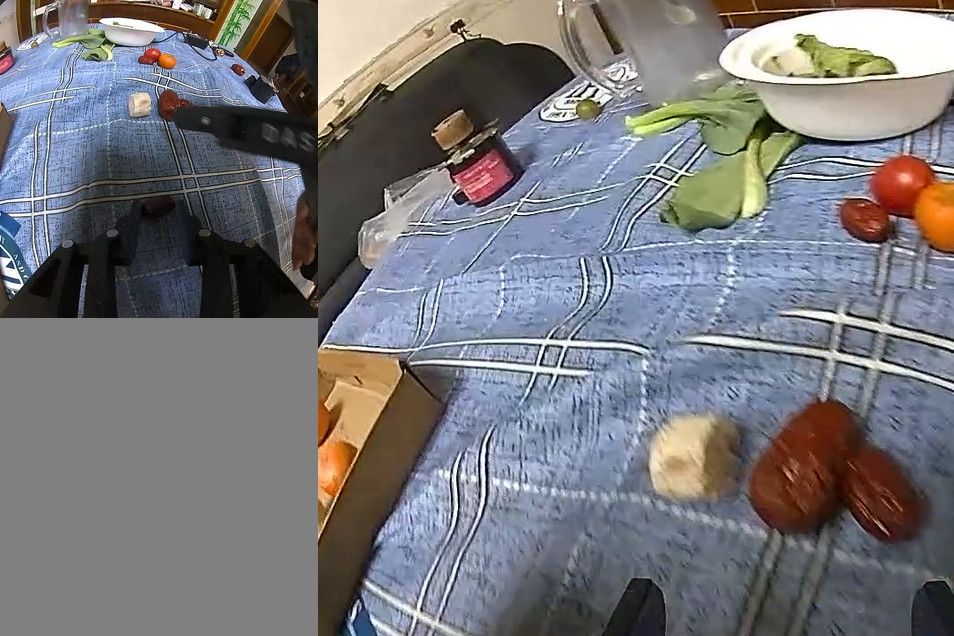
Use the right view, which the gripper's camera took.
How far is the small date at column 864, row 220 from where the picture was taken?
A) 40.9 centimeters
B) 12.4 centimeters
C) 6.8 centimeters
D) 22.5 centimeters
D
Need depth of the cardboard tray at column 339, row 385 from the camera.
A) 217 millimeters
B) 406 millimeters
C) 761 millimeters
B
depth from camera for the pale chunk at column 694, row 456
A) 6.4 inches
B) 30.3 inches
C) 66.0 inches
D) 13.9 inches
A
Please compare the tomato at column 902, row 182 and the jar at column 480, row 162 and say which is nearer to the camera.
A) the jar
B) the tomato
B
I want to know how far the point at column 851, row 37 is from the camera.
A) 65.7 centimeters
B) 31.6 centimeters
B
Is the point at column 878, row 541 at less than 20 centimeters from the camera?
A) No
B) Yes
B
